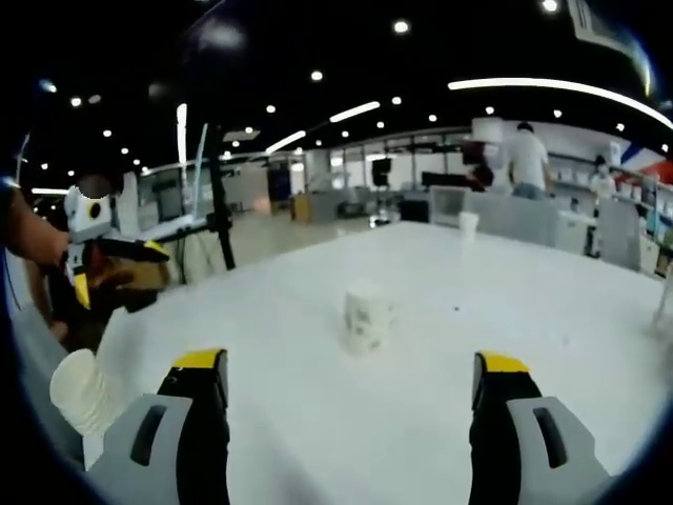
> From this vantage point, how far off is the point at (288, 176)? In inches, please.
Approximately 217.2 inches
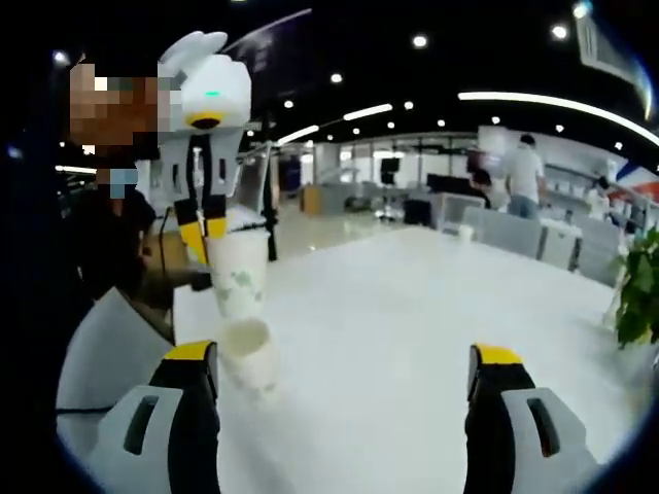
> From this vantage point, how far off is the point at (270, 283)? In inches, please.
Approximately 22.5 inches
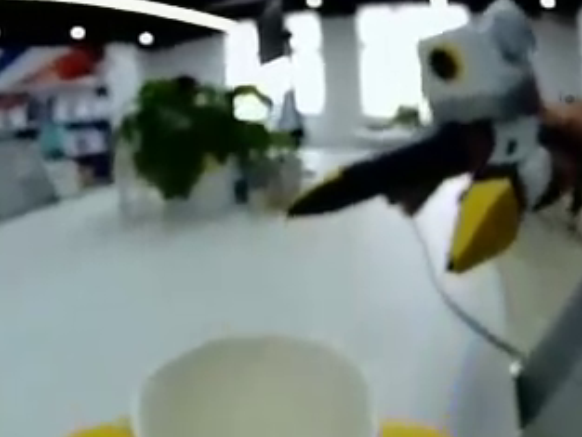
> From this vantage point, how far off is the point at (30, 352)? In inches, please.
Approximately 13.1 inches
